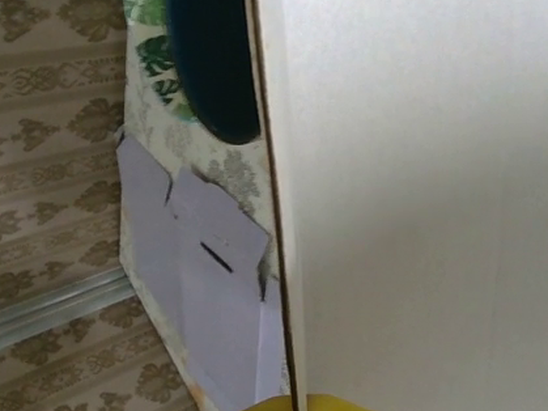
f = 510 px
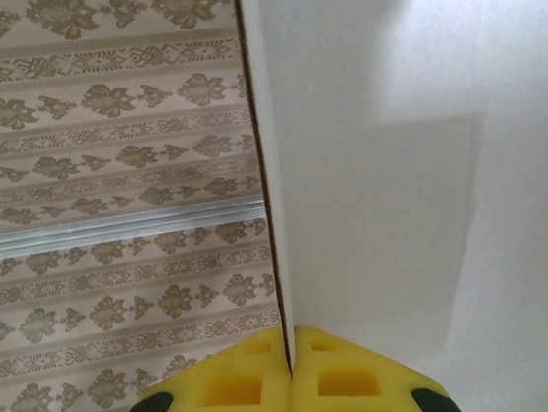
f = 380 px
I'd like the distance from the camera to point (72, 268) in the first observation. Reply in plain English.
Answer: The distance from the camera to point (72, 268) in the first observation is 79.9 cm.
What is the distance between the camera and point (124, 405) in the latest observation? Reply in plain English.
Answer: As far as I can tell, point (124, 405) in the latest observation is 71.6 cm from the camera.
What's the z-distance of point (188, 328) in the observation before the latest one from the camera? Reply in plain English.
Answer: Seen from the camera, point (188, 328) in the observation before the latest one lies at a depth of 58.2 cm.
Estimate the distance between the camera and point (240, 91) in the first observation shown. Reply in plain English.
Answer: The scene depth at point (240, 91) in the first observation shown is 24.2 cm.
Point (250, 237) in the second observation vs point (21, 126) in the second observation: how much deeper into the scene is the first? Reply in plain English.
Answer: Relative to the camera, point (250, 237) in the second observation is deeper than point (21, 126) in the second observation by 30.3 cm.
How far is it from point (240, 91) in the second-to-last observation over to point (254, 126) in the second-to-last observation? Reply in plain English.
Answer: A string stretched from point (240, 91) in the second-to-last observation to point (254, 126) in the second-to-last observation would measure 3.4 cm.
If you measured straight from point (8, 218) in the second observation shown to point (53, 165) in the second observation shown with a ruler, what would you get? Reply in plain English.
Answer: The 3D distance between point (8, 218) in the second observation shown and point (53, 165) in the second observation shown comes to 22.1 cm.
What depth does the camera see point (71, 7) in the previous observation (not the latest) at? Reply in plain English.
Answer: Along the camera's viewing axis, point (71, 7) in the previous observation (not the latest) is 47.3 cm out.
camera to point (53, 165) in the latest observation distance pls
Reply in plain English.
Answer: The camera sees point (53, 165) in the latest observation at a depth of 65.4 cm.
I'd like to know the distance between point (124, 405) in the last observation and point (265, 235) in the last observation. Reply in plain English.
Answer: The actual distance between point (124, 405) in the last observation and point (265, 235) in the last observation is close to 42.7 cm.
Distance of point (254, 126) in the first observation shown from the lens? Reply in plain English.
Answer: The camera sees point (254, 126) in the first observation shown at a depth of 21.6 cm.
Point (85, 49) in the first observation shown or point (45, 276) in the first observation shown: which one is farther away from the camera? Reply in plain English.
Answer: As for point (85, 49) in the first observation shown and point (45, 276) in the first observation shown, the farther away is point (45, 276) in the first observation shown.
